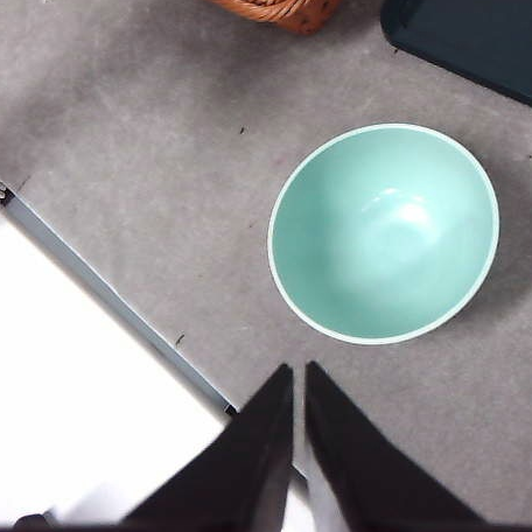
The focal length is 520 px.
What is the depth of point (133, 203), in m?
0.41
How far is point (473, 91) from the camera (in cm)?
33.2
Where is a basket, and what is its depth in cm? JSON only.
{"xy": [299, 4], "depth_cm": 32.9}
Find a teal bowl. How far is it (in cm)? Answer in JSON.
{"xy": [384, 225], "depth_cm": 31.7}
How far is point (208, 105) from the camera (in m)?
0.41
